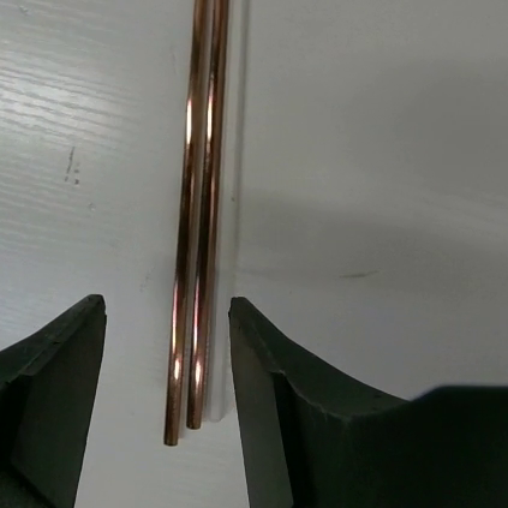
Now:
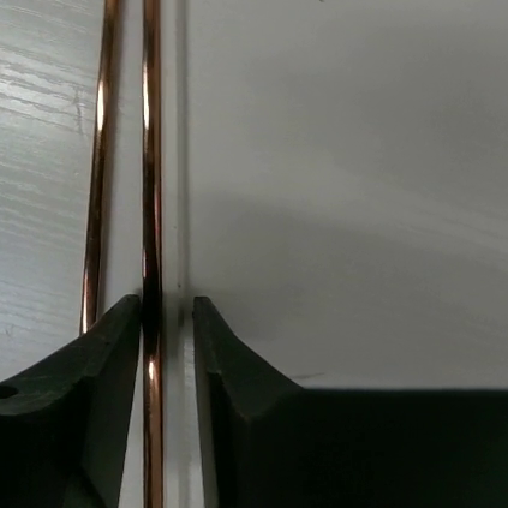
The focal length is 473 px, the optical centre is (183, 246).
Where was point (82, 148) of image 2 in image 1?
[176, 88]
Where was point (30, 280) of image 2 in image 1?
[132, 200]
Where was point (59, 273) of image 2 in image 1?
[156, 193]
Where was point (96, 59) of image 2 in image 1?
[188, 16]
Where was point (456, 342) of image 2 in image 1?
[489, 242]
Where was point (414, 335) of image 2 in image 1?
[452, 237]
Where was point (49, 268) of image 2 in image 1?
[148, 189]
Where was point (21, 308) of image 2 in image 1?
[124, 224]
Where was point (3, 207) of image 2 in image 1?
[112, 139]
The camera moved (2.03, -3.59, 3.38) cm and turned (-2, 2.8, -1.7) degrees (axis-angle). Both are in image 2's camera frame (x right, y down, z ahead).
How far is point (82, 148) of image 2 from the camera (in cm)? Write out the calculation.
Same point in image 1: (176, 88)
Lens distortion: small
Without the rotation = (176, 88) rotated by (2, -2.8, 1.7) degrees = (158, 69)
Shift in y = 69 - 148 = -79 px
Pixels from centre = 69 - 246 = -177 px
Depth = (focal length * move down - pixels from centre * move ahead) / shift = (473 * (-3.59) - (-177) * 3.38) / (-79) = (-1698.07 - (-598.26)) / (-79) = -1099.81 / (-79) = 13.9 cm
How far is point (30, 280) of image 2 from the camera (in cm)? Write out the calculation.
Same point in image 1: (132, 200)
Lens distortion: small
Without the rotation = (132, 200) rotated by (2, -2.8, 1.7) degrees = (110, 181)
Shift in y = 181 - 280 = -99 px
Pixels from centre = 181 - 246 = -65 px
Depth = (focal length * move down - pixels from centre * move ahead) / shift = (473 * (-3.59) - (-65) * 3.38) / (-99) = (-1698.07 - (-219.7)) / (-99) = -1478.37 / (-99) = 14.9 cm
